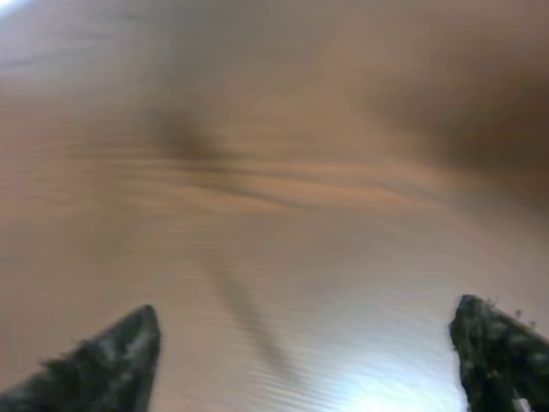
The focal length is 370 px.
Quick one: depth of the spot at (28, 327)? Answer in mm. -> 446 millimeters.
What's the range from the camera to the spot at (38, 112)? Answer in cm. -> 52.8 centimeters.
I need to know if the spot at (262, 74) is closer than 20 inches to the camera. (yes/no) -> Yes.
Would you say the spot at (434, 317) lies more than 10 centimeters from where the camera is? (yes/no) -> Yes.
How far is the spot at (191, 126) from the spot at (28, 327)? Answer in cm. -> 31.3 centimeters.
